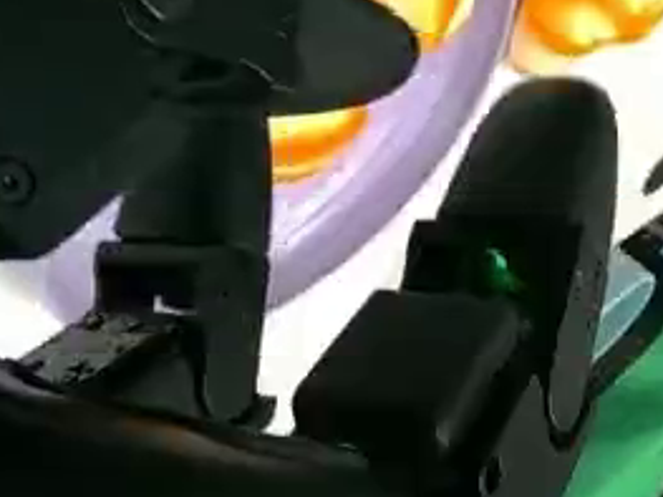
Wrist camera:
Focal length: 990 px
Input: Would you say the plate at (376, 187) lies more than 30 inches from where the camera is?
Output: no
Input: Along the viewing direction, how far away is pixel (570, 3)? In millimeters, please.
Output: The range from the camera to pixel (570, 3) is 404 millimeters.
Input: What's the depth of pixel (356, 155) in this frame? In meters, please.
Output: The range from the camera to pixel (356, 155) is 0.398 meters.
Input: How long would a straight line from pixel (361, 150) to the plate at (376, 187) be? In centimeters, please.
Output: Going straight from pixel (361, 150) to the plate at (376, 187) covers 1.9 centimeters.
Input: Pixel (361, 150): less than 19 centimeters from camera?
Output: no
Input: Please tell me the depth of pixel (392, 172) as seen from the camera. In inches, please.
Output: Looking through the camera, pixel (392, 172) is about 16.1 inches away.
